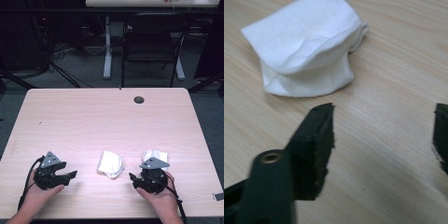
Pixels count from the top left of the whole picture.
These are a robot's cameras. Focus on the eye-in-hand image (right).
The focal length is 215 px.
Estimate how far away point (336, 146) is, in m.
0.134
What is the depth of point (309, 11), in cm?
17.0
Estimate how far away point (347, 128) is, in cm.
14.0
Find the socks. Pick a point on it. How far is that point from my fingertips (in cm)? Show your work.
Where the fingertips would meet: at (381, 118), depth: about 11.2 cm
Socks: at (305, 46), depth: about 15.0 cm
Ahead = object depth - fingertip depth = 15.0 - 11.2 = 3.8 cm
Right of the fingertips: about -5.0 cm
Down from the fingertips: about -4.8 cm
Total distance = sqrt(ahead^2 + right^2 + down^2) = sqrt(3.8^2 + (-5.0)^2 + (-4.8)^2) = 7.9 cm
